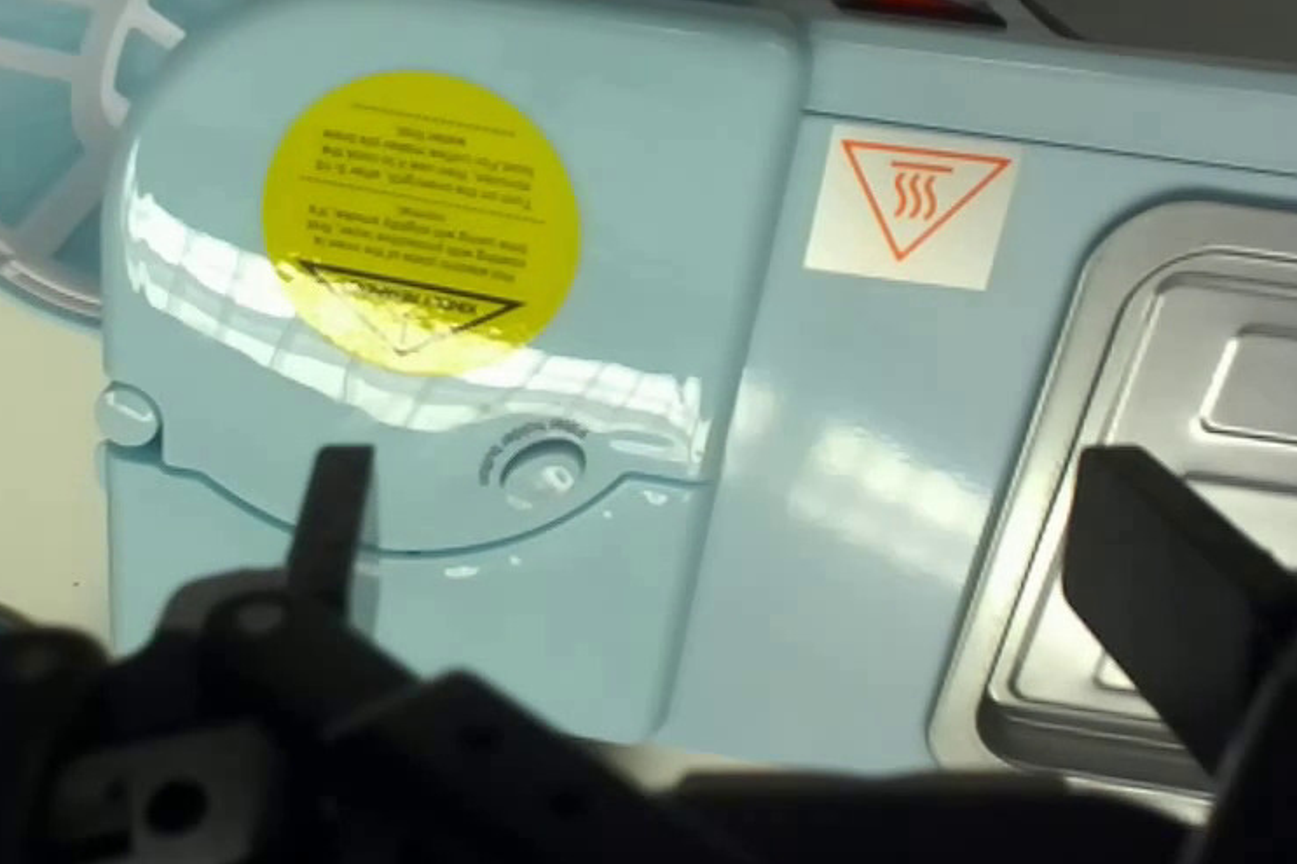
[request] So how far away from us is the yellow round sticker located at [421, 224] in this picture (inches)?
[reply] 10.1 inches
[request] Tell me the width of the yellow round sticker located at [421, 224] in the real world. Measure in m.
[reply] 0.065 metres
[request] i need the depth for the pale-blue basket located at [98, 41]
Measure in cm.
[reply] 31.2 centimetres
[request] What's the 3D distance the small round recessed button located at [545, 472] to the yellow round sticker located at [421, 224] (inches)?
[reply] 2.4 inches
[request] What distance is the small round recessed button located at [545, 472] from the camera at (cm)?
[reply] 27.8 centimetres
